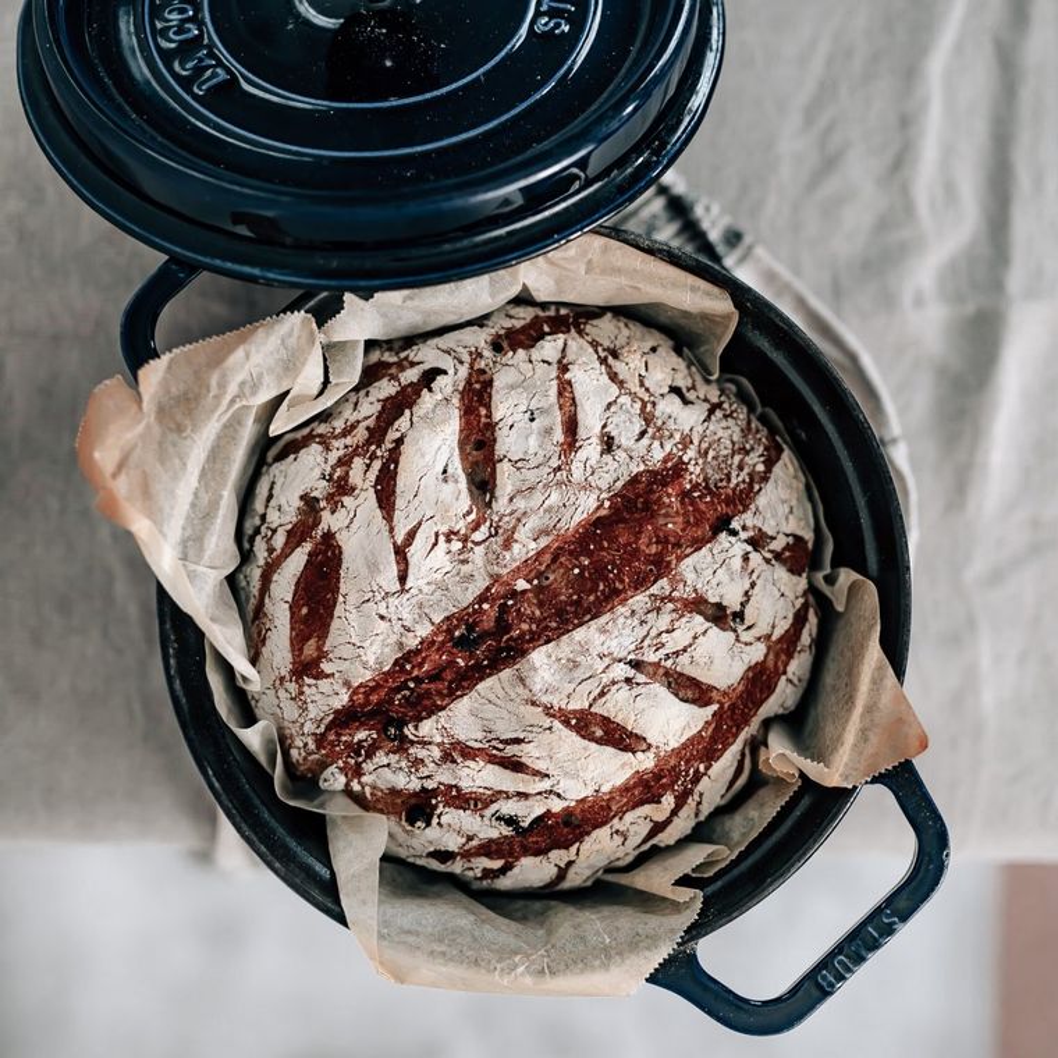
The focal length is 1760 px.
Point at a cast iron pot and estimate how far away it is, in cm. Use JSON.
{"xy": [801, 820], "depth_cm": 59.3}
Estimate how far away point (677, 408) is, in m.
0.59
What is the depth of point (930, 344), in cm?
72.8
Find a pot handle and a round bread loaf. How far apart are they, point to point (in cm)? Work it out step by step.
Pot handle: at (845, 948), depth ≈ 57.8 cm
Round bread loaf: at (528, 592), depth ≈ 57.1 cm
Offset in the image plane ≈ 15.7 cm
Depth offset = 57.8 - 57.1 = 0.7 cm
Distance = sqrt(offset in the image plane^2 + depth offset^2) = sqrt(15.7^2 + 0.7^2) = 15.7 cm
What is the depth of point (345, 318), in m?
0.58
